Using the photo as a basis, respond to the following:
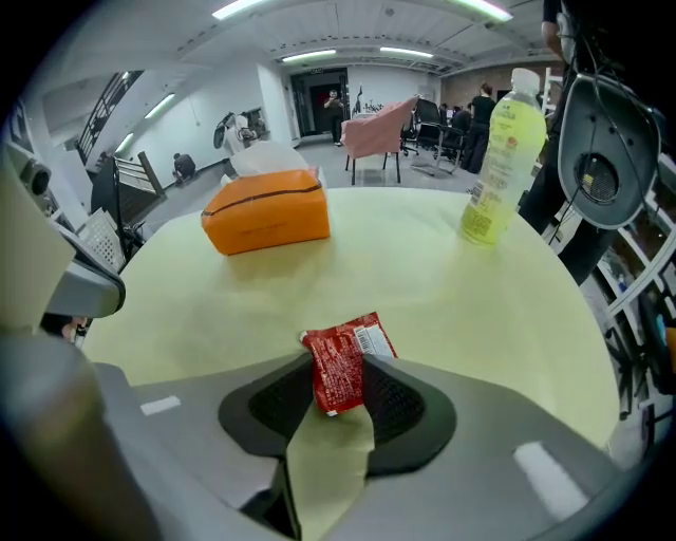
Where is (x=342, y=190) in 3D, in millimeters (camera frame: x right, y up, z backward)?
(8, 169, -294)

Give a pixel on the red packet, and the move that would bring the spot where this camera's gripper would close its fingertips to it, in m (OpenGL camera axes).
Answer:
(345, 359), offset (0.012, -0.008, -0.002)

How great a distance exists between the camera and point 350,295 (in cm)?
14.3

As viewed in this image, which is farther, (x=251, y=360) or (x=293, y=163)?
(x=293, y=163)

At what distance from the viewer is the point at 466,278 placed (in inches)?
5.59

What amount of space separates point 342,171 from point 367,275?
212.5 cm

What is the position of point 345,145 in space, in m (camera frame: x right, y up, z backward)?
(0.069, 1.236, -1.264)

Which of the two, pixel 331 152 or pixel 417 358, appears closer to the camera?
pixel 417 358

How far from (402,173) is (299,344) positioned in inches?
85.66

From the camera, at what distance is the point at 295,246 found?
0.194 m

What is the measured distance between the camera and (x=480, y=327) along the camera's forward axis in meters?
0.109

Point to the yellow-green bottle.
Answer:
(503, 159)

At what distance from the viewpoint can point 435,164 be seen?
208.4 centimetres

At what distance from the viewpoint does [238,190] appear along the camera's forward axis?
152 mm

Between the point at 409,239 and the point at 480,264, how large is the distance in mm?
92

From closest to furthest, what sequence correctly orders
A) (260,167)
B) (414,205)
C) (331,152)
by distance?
(260,167), (414,205), (331,152)

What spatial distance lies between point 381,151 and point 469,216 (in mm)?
1562

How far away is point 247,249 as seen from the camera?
0.192 meters

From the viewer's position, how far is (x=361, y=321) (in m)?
0.122
